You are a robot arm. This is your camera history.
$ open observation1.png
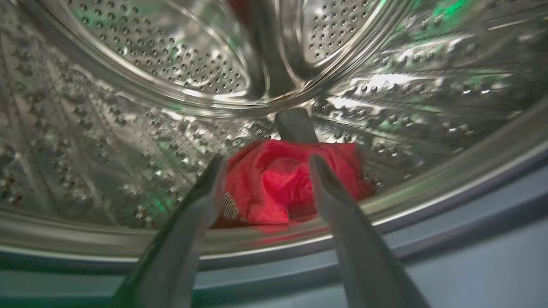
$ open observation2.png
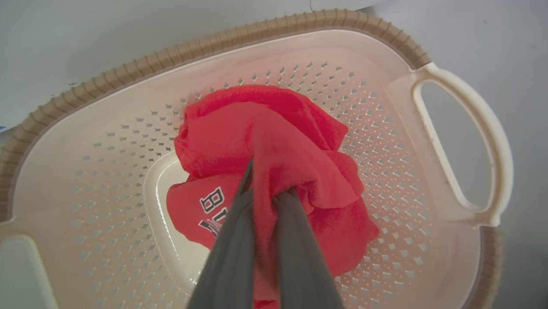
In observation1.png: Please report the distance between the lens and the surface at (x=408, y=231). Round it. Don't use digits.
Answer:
Fourteen centimetres.
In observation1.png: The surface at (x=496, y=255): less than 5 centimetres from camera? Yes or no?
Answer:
No.
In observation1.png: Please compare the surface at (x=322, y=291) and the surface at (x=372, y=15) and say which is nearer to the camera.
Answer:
The surface at (x=322, y=291).
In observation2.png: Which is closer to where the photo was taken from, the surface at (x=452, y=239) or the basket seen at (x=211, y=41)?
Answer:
The basket seen at (x=211, y=41).
